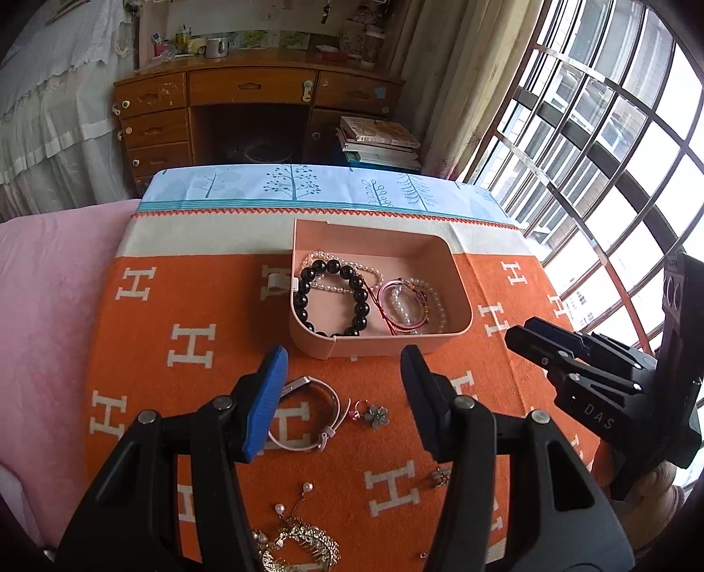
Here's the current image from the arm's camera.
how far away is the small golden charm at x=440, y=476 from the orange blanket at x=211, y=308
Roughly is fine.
272mm.

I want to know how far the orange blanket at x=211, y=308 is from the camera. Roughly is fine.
246mm.

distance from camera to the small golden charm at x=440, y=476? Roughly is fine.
183mm.

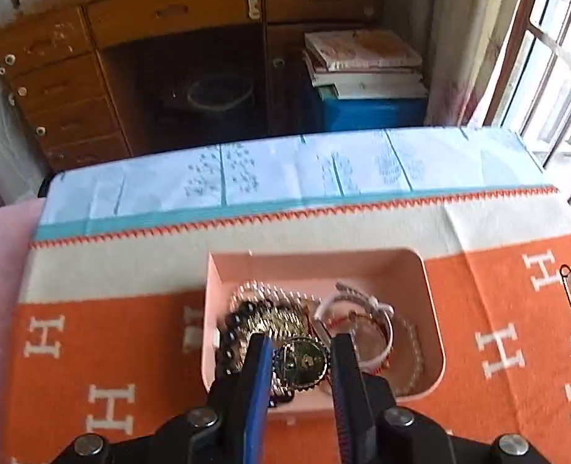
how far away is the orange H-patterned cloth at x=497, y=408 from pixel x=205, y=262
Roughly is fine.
303mm.

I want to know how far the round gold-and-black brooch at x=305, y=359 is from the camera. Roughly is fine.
121mm.

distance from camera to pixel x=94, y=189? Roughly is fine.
432mm.

